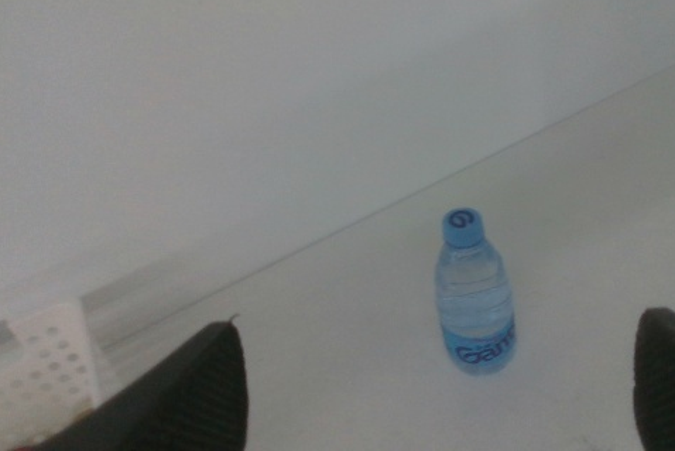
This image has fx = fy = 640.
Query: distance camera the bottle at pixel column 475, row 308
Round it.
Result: Maybe 0.50 metres.
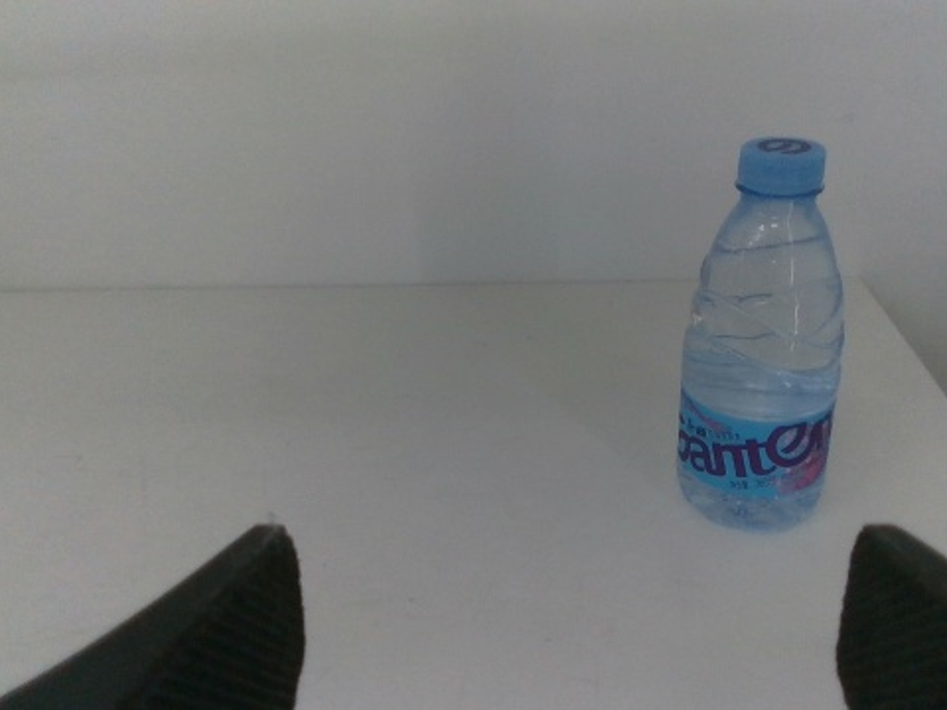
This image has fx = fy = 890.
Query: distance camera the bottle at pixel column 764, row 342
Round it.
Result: Maybe 0.36 metres.
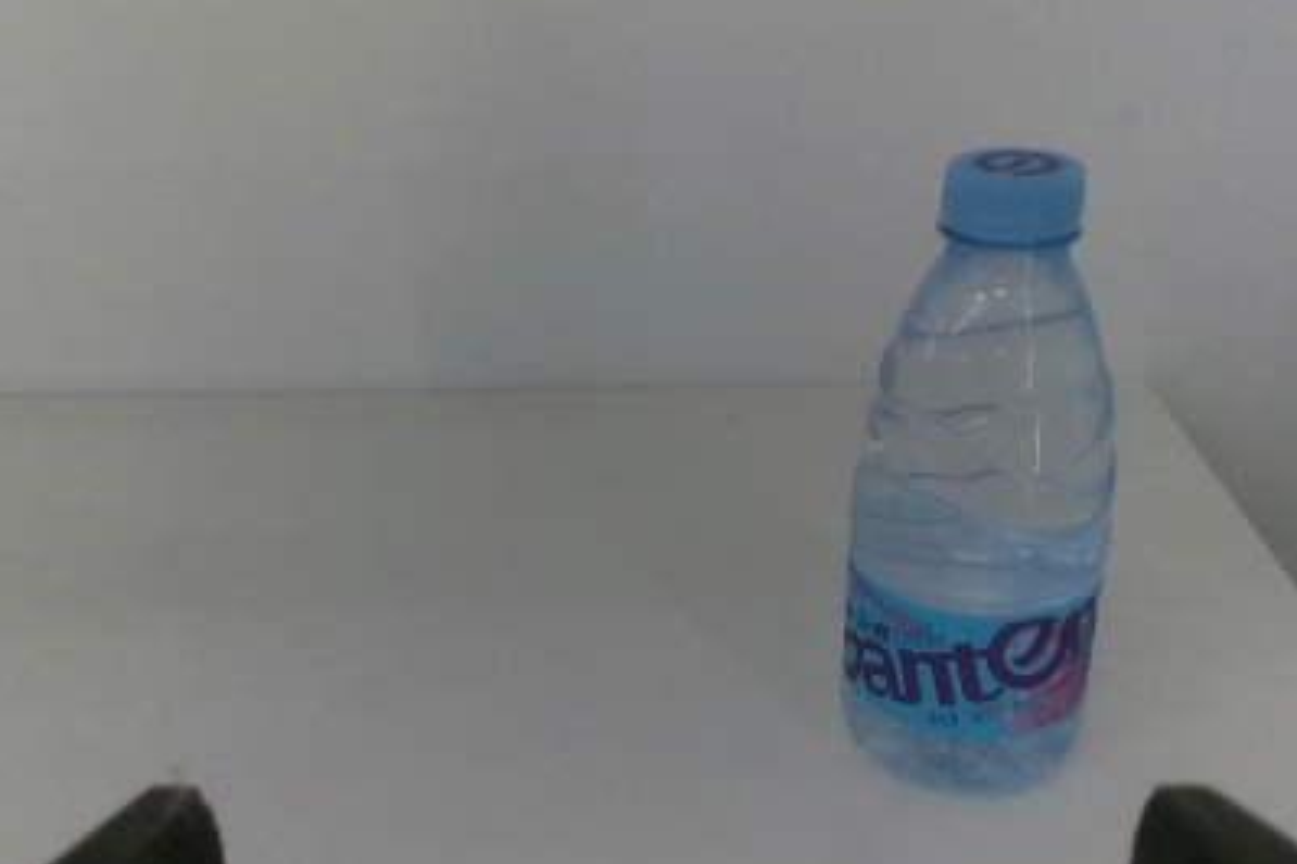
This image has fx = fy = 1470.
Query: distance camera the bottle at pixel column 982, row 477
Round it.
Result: Maybe 0.36 metres.
